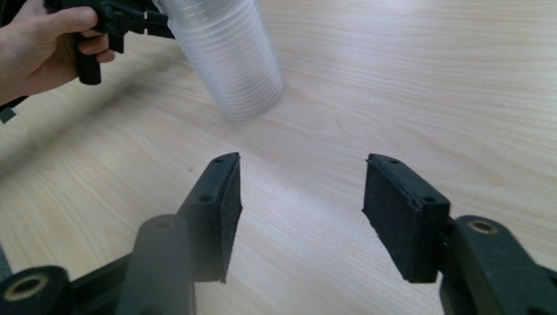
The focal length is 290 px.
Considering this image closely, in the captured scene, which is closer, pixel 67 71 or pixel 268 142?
pixel 268 142

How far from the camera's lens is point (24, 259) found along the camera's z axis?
9.46 inches

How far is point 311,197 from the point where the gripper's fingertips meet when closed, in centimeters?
8.8

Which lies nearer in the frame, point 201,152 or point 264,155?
point 264,155

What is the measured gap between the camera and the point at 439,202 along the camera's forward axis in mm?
68

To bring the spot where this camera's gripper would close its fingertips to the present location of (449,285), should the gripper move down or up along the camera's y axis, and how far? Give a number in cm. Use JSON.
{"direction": "down", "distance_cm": 2.4}

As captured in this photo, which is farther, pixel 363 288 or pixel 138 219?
pixel 138 219

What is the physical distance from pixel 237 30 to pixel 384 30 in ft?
0.534

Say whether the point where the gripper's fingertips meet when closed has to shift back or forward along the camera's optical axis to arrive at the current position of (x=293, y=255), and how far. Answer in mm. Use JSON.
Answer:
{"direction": "forward", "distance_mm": 63}

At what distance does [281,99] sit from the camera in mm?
269

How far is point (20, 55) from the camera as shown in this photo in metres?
0.264

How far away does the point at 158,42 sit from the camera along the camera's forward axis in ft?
1.436

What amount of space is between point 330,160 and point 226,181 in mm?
135

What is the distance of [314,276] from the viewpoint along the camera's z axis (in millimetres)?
165

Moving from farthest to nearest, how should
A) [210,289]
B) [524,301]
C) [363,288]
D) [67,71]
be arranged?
[67,71]
[210,289]
[363,288]
[524,301]

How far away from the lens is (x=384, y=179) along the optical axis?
0.285ft

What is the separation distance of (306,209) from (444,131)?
0.110m

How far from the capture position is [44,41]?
0.266 meters

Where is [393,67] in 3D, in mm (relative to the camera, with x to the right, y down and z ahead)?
(102, -79, 251)

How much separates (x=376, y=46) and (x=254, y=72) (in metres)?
0.128

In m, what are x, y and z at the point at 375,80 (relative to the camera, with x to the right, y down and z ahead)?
(0.084, -0.066, 0.247)

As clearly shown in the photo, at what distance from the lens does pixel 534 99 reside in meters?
0.192

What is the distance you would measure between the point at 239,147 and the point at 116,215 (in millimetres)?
119

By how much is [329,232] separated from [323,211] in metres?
0.015

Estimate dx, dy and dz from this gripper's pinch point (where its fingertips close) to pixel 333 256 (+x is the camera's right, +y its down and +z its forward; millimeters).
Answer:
(24, 52, 56)

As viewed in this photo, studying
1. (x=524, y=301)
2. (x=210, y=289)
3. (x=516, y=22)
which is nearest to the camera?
(x=524, y=301)

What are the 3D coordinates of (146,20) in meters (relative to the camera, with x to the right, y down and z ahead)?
(-0.132, -0.137, 0.284)
